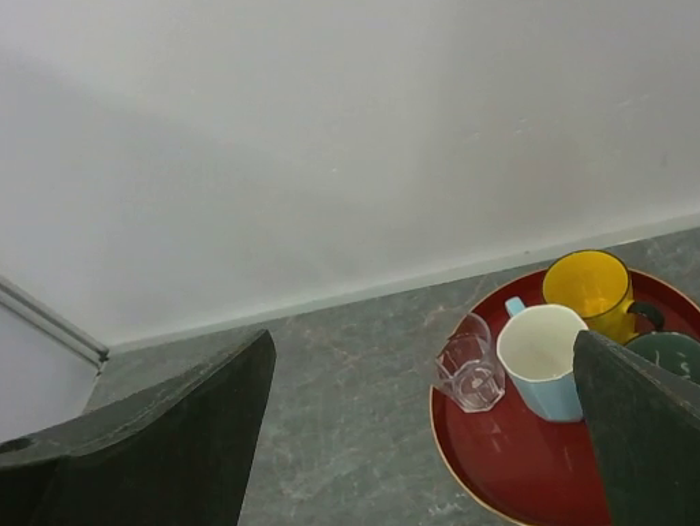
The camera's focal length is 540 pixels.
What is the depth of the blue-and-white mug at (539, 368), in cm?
51.6
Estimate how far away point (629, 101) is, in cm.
56.4
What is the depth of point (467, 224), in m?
0.701
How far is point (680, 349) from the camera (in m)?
0.455
